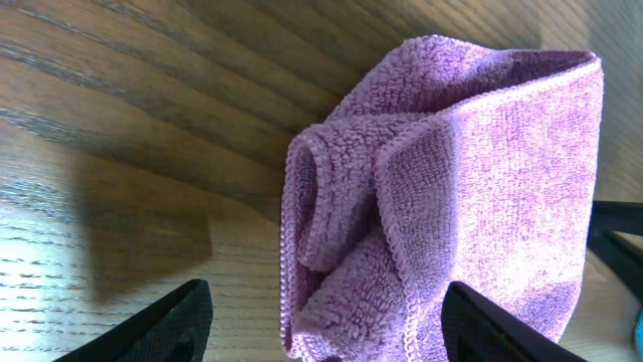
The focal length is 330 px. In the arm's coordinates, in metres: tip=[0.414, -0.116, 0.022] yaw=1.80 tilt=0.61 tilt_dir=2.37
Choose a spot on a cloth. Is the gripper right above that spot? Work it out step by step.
Cloth: at (438, 189)
Where the gripper would land: (320, 297)
Error right in the picture ≈ 0.041 m
Error up in the picture ≈ 0.030 m
Picture right, in the arm's axes = (cos(yaw), sin(yaw)) = (cos(1.80), sin(1.80)) = (-0.227, 0.974)
Picture up, in the arm's axes = (-sin(yaw), cos(yaw)) = (-0.974, -0.227)
Move = error right × picture right + error up × picture up = 0.041 × (-0.227, 0.974) + 0.030 × (-0.974, -0.227) = (-0.039, 0.033) m
Goal = tip + move = (0.414, -0.116) + (-0.039, 0.033) = (0.375, -0.083) m
Distance to move = √((-0.039)² + 0.033²) = 0.051 m
Lined up (within 0.02 m)? 0.051 ≥ 0.02, so no
